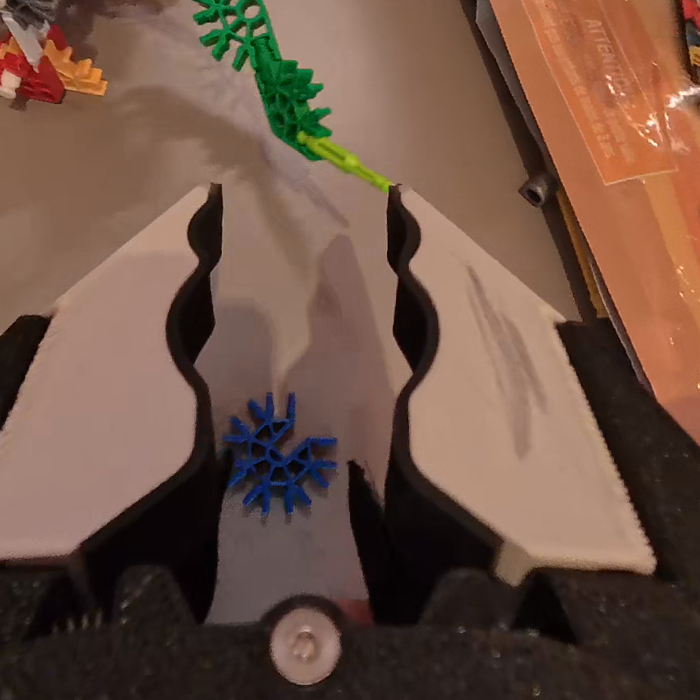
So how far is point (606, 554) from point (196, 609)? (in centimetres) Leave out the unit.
16.1
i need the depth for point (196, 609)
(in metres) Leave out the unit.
0.199
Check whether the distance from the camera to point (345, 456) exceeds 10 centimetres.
yes
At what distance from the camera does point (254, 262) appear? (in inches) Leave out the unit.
8.5
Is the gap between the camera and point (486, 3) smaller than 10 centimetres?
no
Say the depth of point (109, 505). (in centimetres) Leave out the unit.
6.9
